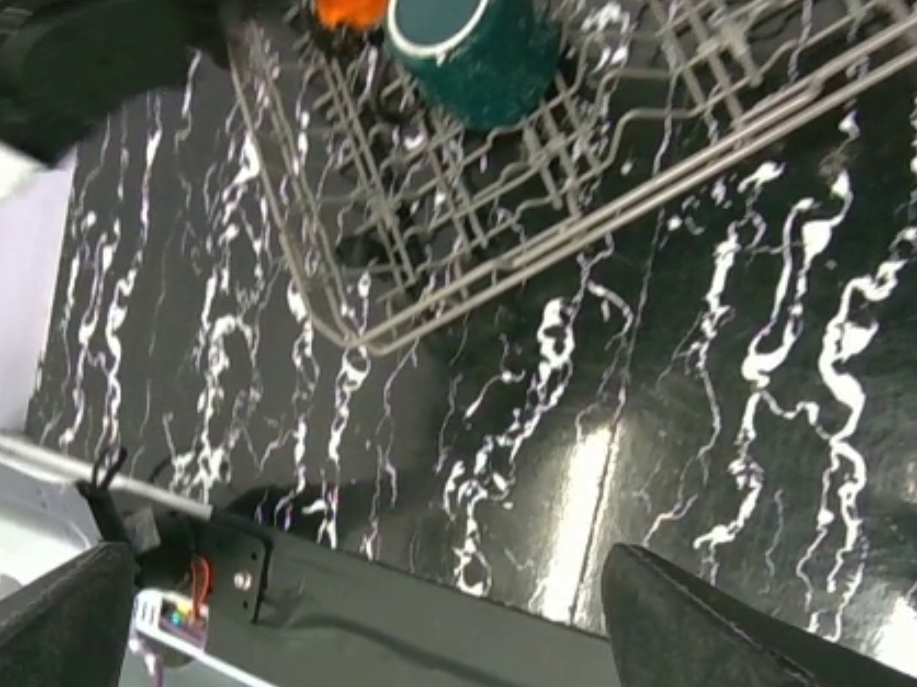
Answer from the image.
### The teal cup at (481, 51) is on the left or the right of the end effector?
right

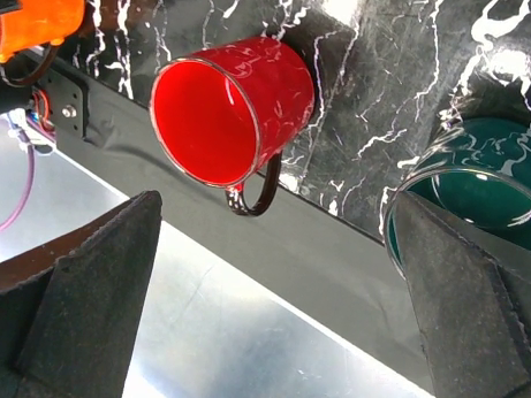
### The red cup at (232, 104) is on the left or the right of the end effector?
left

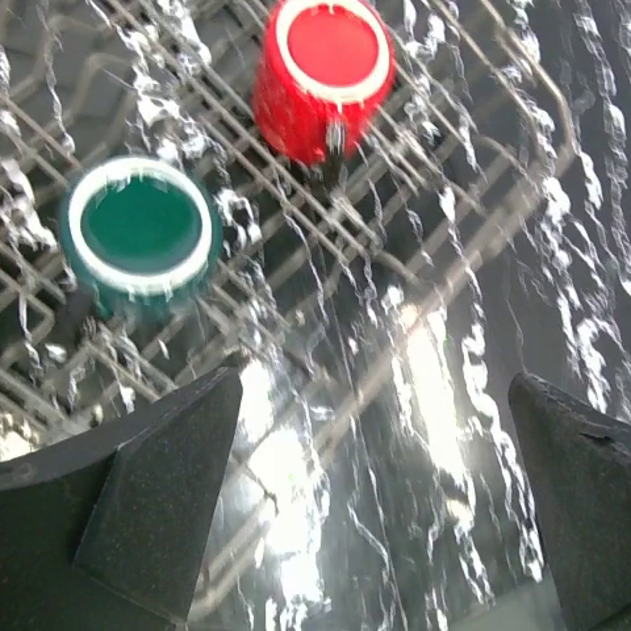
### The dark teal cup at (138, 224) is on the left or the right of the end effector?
left

